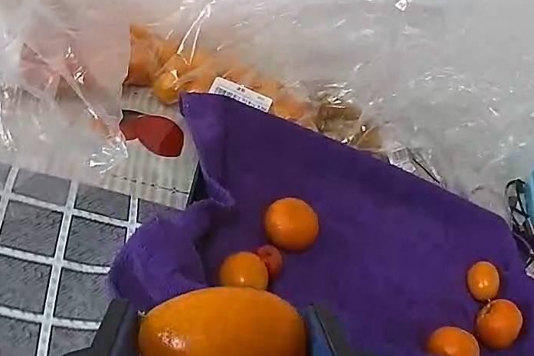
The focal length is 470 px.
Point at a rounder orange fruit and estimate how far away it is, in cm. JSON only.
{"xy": [289, 222], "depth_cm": 32.6}
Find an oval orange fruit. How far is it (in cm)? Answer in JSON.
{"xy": [229, 347], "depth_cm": 9.9}
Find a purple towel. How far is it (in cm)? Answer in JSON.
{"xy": [395, 246], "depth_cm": 39.0}
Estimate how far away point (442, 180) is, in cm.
45.4
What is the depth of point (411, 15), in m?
0.460
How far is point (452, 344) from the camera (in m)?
0.284
